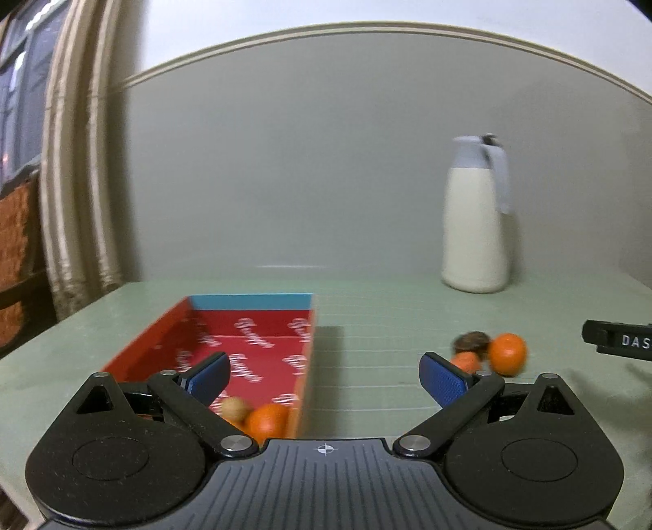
The front-to-back separation from the surface at [478, 340] back to the surface at [311, 169] is 30.0 centimetres.
The surface at [221, 334] lies at roughly 37.8 centimetres from the camera.
In this image, the depth of the surface at [377, 97] is roughly 52.9 centimetres.
As the crow flies, the surface at [311, 169] to the surface at [297, 394] is 50.3 centimetres.
Measured from the camera, the farther of the surface at [94, 137] and the surface at [297, 394] is the surface at [94, 137].
The surface at [534, 327] and the surface at [377, 97] sit about 50.6 centimetres from each other.
